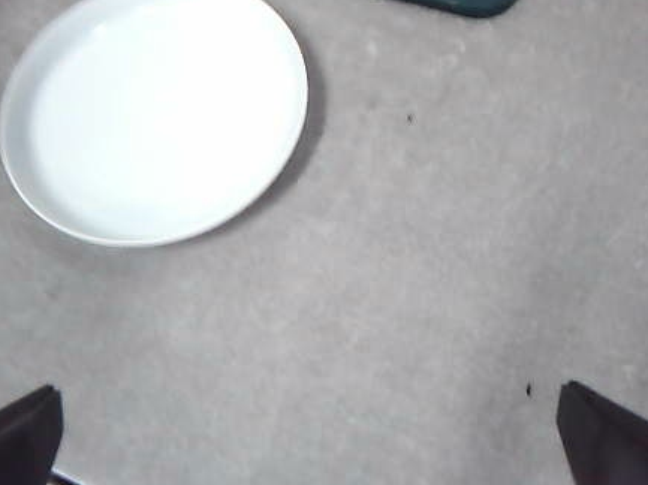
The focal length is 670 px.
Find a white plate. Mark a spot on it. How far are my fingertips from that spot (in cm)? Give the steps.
Where the fingertips would meet: pixel (315, 405), depth ≈ 12.3 cm
White plate: pixel (153, 114), depth ≈ 41.5 cm
Ahead = object depth − fingertip depth = 41.5 − 12.3 = 29.2 cm
Right of the fingertips ≈ -9.7 cm
Down from the fingertips ≈ -10.9 cm
Total distance = √(ahead² + right² + down²) = √(29.2² + (-9.7)² + (-10.9)²) = 32.6 cm
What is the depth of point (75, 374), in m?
0.362
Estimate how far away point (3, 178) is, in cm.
41.5
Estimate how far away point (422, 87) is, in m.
0.403
